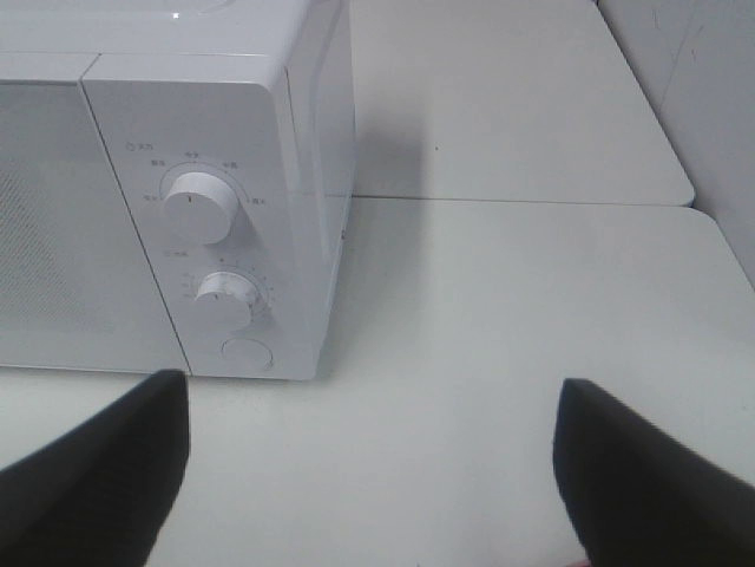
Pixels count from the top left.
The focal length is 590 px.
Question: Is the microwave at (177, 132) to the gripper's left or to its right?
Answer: left

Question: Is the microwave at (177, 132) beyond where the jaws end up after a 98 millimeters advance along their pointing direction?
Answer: yep

